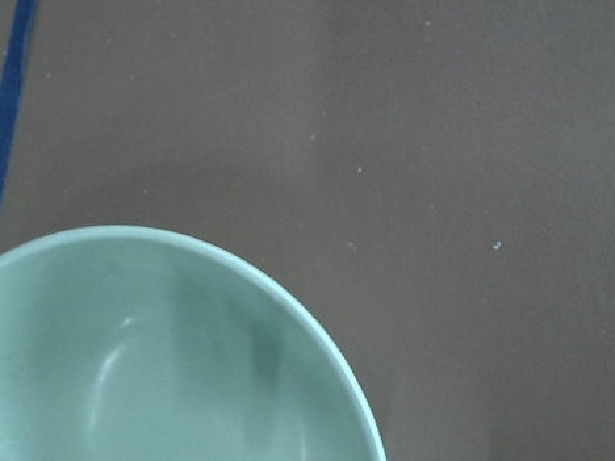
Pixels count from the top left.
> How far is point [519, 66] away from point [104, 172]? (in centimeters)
Around 14.3cm, point to point.
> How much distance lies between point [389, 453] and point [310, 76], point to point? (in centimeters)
Just about 12.3cm.
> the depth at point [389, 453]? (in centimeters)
It's 19.1cm away.
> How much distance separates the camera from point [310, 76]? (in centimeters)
Its depth is about 19.9cm.
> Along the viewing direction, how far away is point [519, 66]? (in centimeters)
The depth is 18.6cm.
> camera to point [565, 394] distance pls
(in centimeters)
Approximately 18.1cm.
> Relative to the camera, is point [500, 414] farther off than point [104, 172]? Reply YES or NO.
NO
